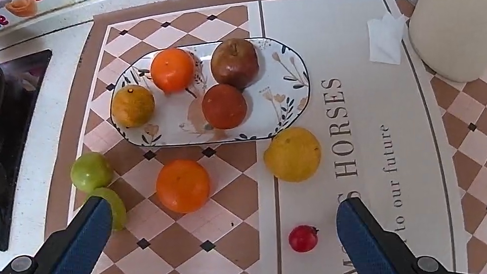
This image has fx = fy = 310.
Relative position in the image: is the yellow fruit located at (292,156) right or left of the white tissue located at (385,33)? -> left
Vertical direction only, in the image: which way is the patterned oval plate located at (275,98) from the white tissue, up or down? -> down
Direction check: does moving the white tissue to the patterned oval plate located at (275,98) mean going left or right in the image? -> left
Is the yellow fruit located at (292,156) narrower than 30 millimetres or not? -> No
To get to the patterned oval plate located at (275,98), does the yellow fruit located at (292,156) need to travel up or down in the frame? -> up
